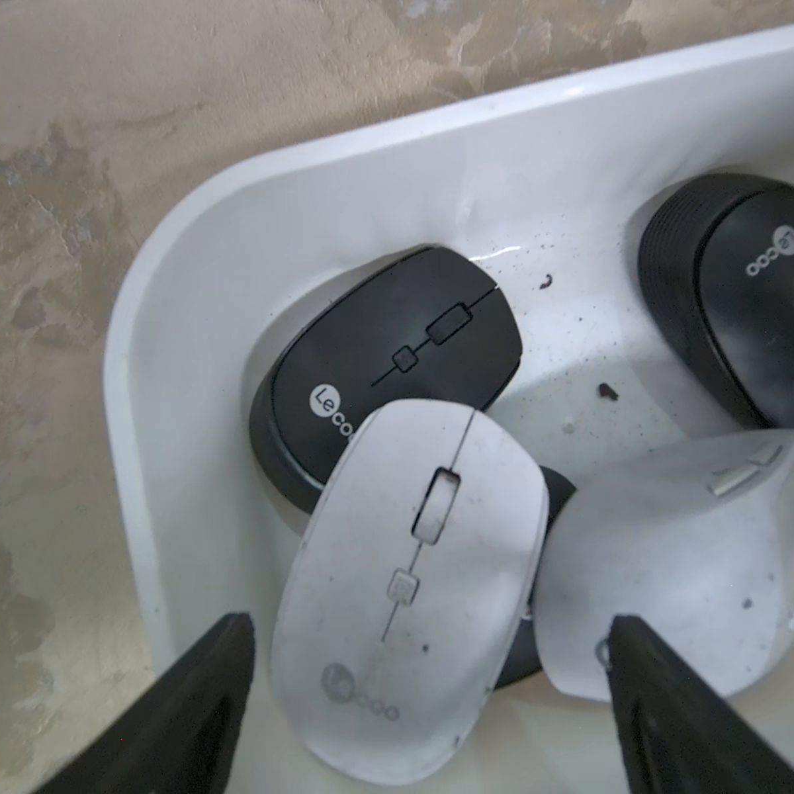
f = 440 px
Quick check: fingertips to the black mouse at pixel column 392, row 344, along the approach axis, how far in m? -> 0.067 m
What distance lies between the bulkier white mouse at pixel column 681, row 564 and the tips of the gripper in m? -> 0.065 m
Within 0.04 m, is the end effector aimed at the storage box at pixel column 124, row 413? Write 1 for yes and 0 for no. -> 0
From the wrist cam's point of view, where is the black mouse at pixel column 392, row 344 relative to the gripper's aim, horizontally and vertically in m? -> left: 0.014 m, then up: 0.036 m
How far forward of the tool tip is the storage box at pixel column 124, row 413, along the tool axis in m? -> 0.021 m
